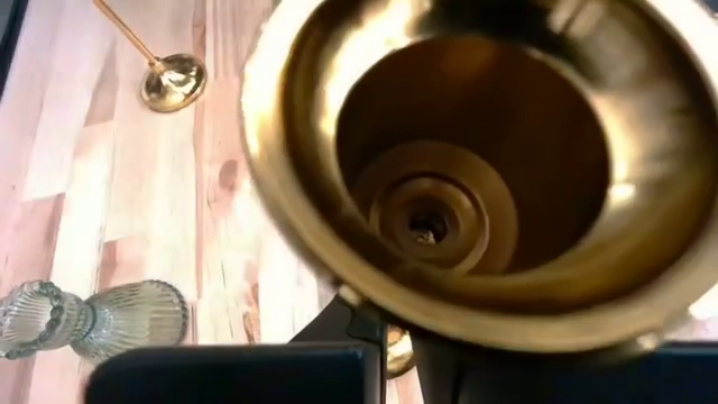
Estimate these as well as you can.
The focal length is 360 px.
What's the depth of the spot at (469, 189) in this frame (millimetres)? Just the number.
114
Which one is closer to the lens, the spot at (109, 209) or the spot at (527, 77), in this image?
spot at (527, 77)
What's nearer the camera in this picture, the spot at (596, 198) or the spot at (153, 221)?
spot at (596, 198)
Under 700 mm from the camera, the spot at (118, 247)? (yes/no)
Yes.
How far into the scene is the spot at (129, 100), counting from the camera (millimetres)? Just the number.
362
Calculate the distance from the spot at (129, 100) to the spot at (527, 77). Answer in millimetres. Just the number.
394
